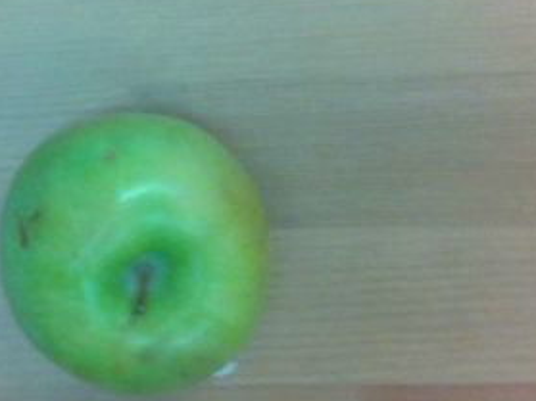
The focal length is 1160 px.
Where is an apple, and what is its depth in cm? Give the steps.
Location: (133, 248)
Opposite edges: (133, 114), (133, 392)
Apparent size = 392 − 114 = 278 px
Physical size ≈ 6.9 cm
Depth = focal length × physical size ÷ apparent size = 1160 × 6.9 ÷ 278 = 28.8 cm
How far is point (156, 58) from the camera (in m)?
0.331
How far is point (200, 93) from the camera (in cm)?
32.9
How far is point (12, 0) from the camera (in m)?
0.333
